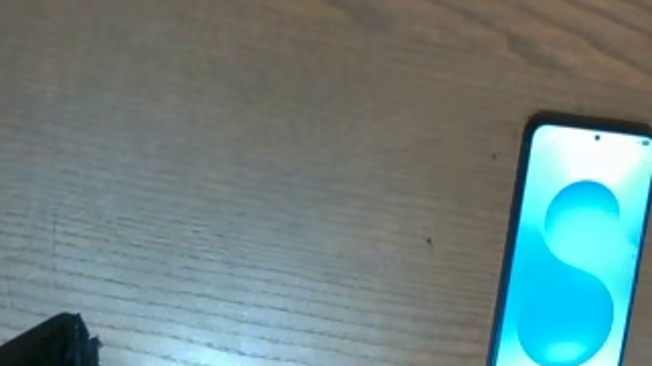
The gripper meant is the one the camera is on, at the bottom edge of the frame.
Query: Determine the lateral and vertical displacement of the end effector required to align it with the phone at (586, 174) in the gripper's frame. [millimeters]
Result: Right 104mm, then down 100mm
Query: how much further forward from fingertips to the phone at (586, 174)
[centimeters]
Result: 21.9cm
